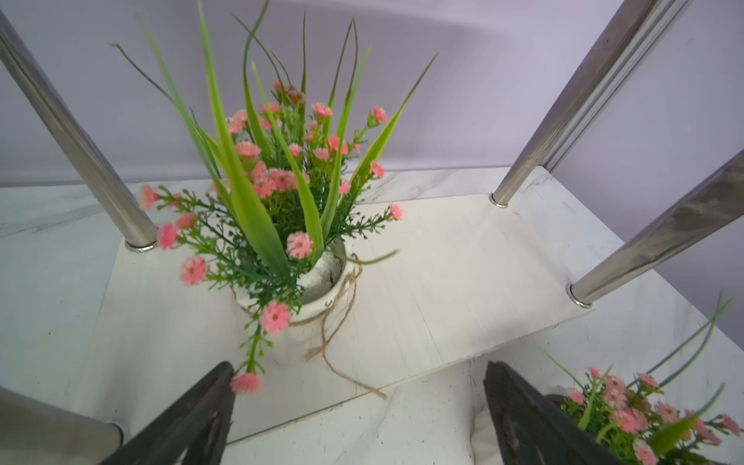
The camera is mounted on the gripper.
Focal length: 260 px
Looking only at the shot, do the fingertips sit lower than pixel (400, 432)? no
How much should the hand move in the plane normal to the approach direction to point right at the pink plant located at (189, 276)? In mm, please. 74mm left and 22mm up
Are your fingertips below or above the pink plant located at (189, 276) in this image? below
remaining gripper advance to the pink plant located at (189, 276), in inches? 1.0in
